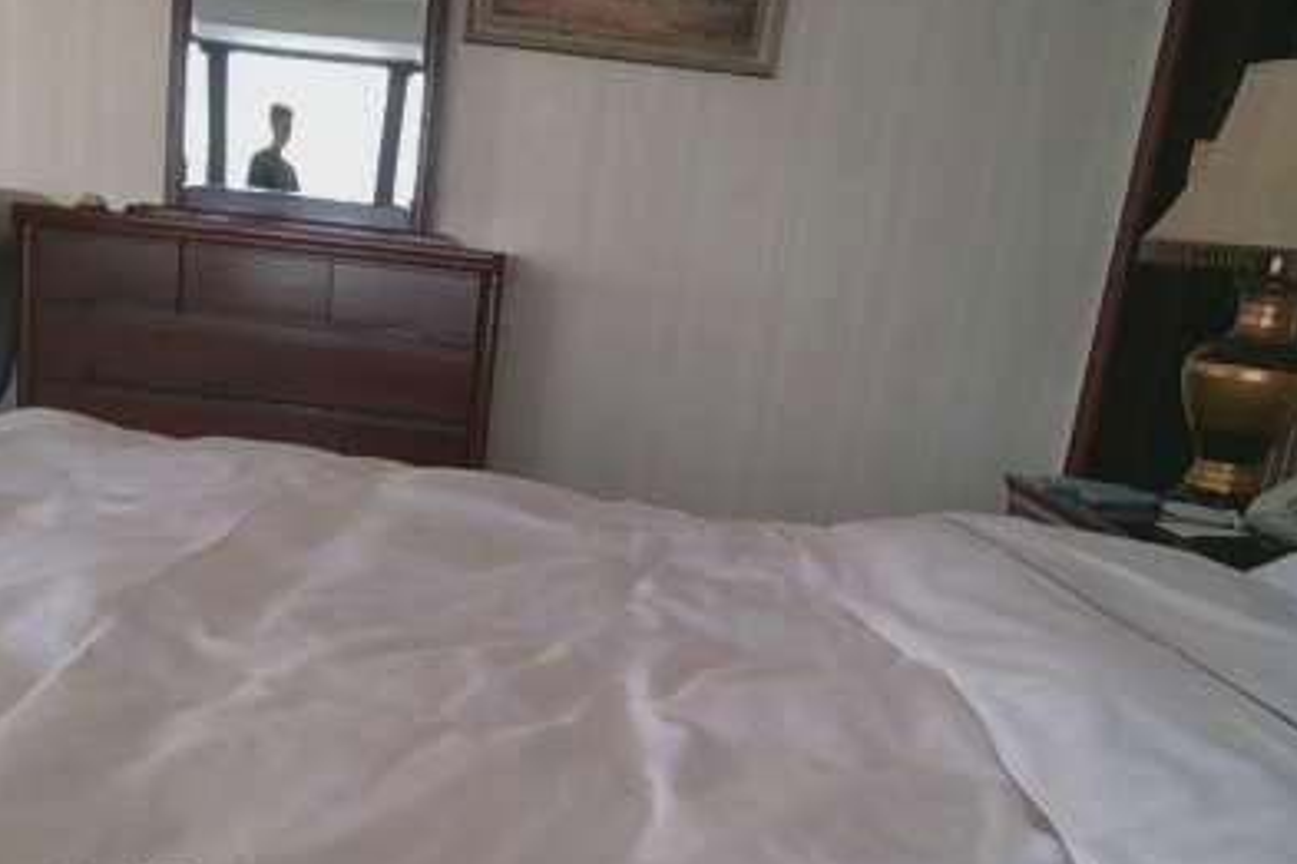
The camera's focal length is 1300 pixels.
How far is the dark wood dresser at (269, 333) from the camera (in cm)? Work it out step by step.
Actual size ≈ 113.1 cm
Endpoints: (21, 308), (491, 357)
Size in the image = sqrt((491 - 21)^2 + (357 - 308)^2) = 473 px
Depth = focal length * actual size / size in the image = 1300 * 113.1 / 473 = 310.8 cm
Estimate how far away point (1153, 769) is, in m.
0.737
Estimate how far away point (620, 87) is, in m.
3.340
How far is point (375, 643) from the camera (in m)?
0.930
